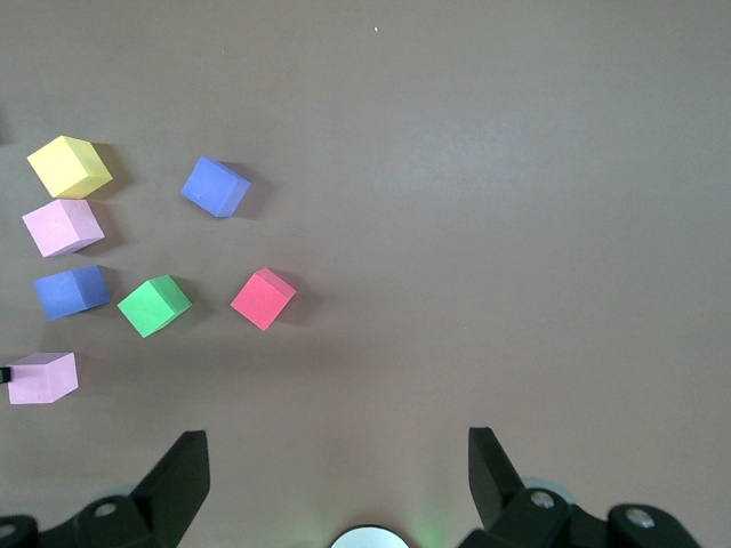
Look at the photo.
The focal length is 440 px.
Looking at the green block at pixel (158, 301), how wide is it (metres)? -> Approximately 0.080 m.
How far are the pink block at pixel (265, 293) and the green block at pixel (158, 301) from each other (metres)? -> Approximately 0.154 m.
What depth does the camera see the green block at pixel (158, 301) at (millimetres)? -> The depth is 619 mm.
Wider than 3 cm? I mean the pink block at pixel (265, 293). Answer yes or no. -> yes
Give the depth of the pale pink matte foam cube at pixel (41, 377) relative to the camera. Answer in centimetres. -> Estimated at 63.8 cm.
